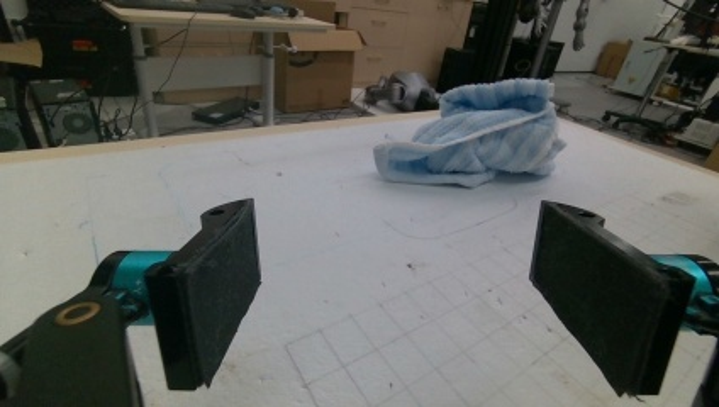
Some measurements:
Prompt: So is the towel near 480,134 further from the camera than 0.2 meters, would you say? Return JSON.
Response: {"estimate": true}

Prompt: So is the surface at 238,363 further from the camera than 0.1 meters, would you say? Return JSON.
Response: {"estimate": true}

Prompt: So is the surface at 351,136 further from the camera than 0.58 meters, would you say? Return JSON.
Response: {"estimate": false}

Prompt: So is the surface at 618,350 further from the camera than 0.039 meters, would you say? Return JSON.
Response: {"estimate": true}

